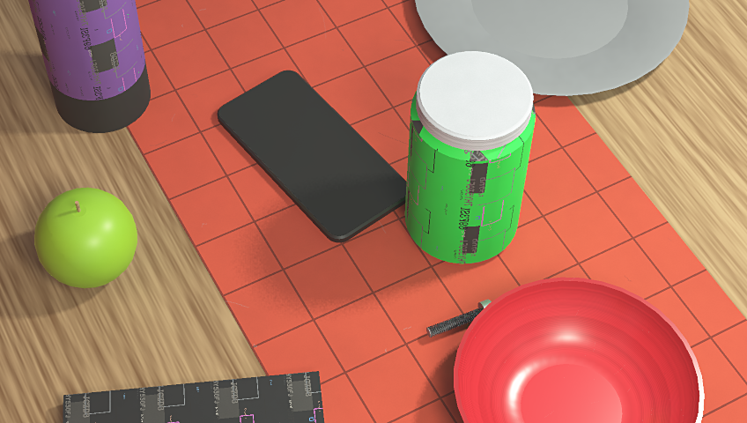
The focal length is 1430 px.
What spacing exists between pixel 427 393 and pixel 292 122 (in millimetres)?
256

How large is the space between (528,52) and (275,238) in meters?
0.272

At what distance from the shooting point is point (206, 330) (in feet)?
3.348

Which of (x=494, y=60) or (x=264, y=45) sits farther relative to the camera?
(x=264, y=45)

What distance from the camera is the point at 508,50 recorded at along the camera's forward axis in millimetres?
1172

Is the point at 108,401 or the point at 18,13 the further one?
the point at 18,13

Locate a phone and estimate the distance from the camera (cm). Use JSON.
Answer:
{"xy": [314, 155], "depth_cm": 110.2}

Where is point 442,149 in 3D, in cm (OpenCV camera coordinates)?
(4.6, -4.1, 95.2)

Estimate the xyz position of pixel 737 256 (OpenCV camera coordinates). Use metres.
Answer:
(0.271, 0.034, 1.064)

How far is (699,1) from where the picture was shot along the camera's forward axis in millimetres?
1216

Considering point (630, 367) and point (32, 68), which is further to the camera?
point (32, 68)

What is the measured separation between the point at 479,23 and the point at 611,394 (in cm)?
35.6

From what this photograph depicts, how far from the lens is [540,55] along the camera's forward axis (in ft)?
3.845

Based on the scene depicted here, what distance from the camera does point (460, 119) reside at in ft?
3.096

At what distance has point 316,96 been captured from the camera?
1137 mm

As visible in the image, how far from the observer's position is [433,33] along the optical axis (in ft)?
3.835

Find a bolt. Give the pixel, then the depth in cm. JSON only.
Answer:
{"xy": [456, 321], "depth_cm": 101.5}

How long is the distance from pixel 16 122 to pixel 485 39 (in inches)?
15.14

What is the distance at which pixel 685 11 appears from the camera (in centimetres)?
118.8
